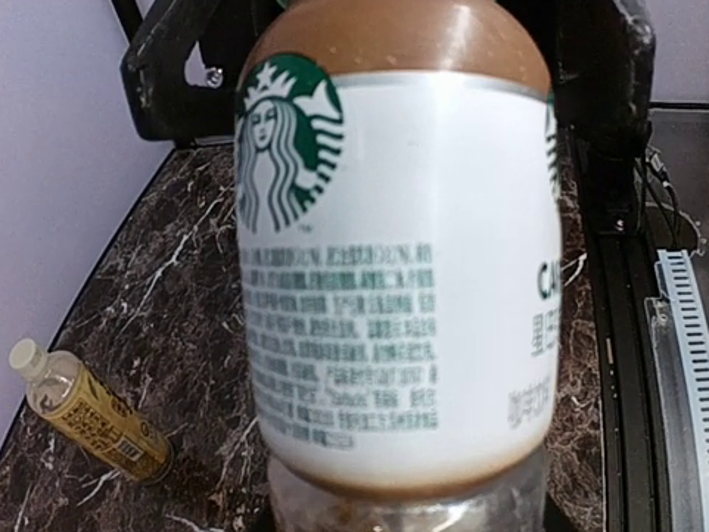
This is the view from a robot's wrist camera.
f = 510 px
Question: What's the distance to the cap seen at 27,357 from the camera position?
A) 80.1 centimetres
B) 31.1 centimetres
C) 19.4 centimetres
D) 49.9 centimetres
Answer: B

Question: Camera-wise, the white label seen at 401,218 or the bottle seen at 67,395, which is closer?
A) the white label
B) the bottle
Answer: A

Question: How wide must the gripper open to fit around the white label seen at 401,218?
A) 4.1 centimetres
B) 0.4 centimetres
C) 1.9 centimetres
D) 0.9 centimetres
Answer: A

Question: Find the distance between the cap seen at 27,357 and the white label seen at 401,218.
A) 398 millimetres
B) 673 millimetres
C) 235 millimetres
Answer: A

